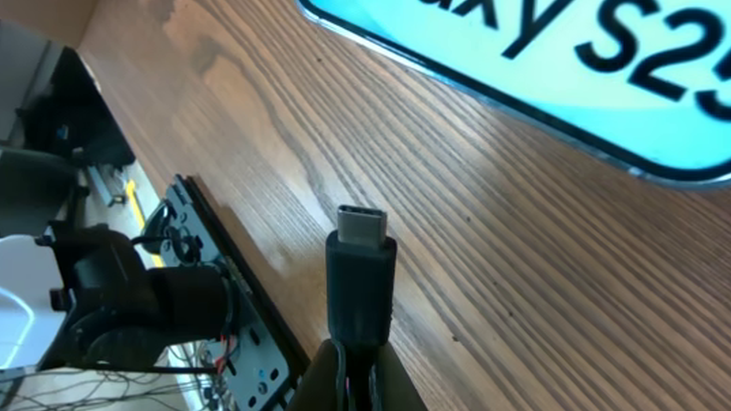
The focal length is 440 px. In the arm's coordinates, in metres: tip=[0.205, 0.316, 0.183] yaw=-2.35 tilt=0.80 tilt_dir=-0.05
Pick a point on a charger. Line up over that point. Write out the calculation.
Charger: pixel (362, 274)
Going straight down, the gripper lands at: (548, 296)
Gap right in the image ≈ 0.009 m, ignoring height (the point only appears left of the landing spot because of the viewpoint)
Gap up in the image ≈ 0.018 m
Image right, in the arm's axes = (cos(yaw), sin(yaw)) = (cos(-2.35), sin(-2.35)) = (-0.703, -0.711)
Image up, in the arm's axes = (-sin(yaw), cos(yaw)) = (0.711, -0.703)
Move = gap right × image right + gap up × image up = 0.009 × (-0.703, -0.711) + 0.018 × (0.711, -0.703) = (0.006, -0.019) m
New position = tip + move = (0.205, 0.316) + (0.006, -0.019) = (0.211, 0.297) m
Length of the move = √(0.006² + (-0.019)²) = 0.01992 m
Already lined up (within 0.02 m)? 0.01992 < 0.02, so yes
